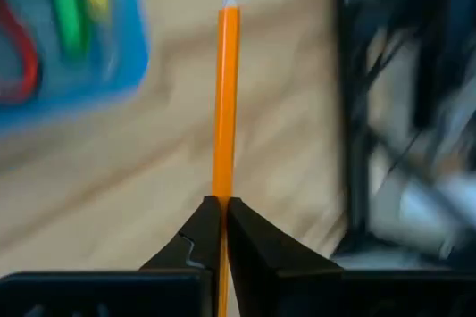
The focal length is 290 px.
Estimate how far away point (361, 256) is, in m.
0.471
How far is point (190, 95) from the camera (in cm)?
25.7
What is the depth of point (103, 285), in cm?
3.5
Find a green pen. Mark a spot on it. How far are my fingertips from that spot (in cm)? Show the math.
Where the fingertips would meet: pixel (223, 209), depth ≈ 11.0 cm
Green pen: pixel (73, 22), depth ≈ 17.6 cm
Forward = object depth - fingertip depth = 17.6 - 11.0 = 6.6 cm
Right of the fingertips ≈ -8.5 cm
Down from the fingertips ≈ -10.3 cm
Distance = √(forward² + right² + down²) = √(6.6² + (-8.5)² + (-10.3)²) = 14.9 cm
